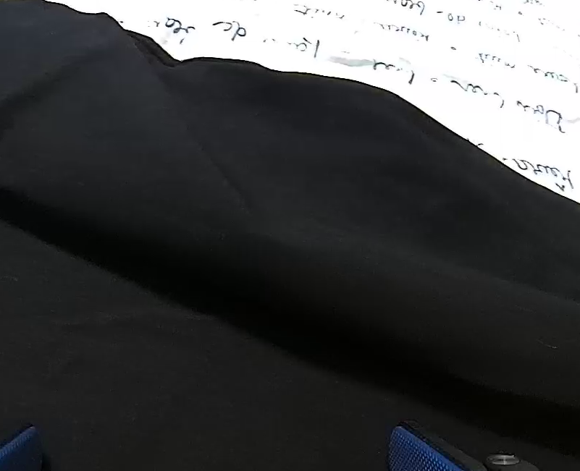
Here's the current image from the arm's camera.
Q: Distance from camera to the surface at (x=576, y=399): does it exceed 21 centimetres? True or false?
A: False
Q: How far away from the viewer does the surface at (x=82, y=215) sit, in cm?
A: 16.6 centimetres
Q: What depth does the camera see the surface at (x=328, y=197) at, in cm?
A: 21.0 centimetres
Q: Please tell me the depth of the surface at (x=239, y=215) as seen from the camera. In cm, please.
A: 16.4 centimetres
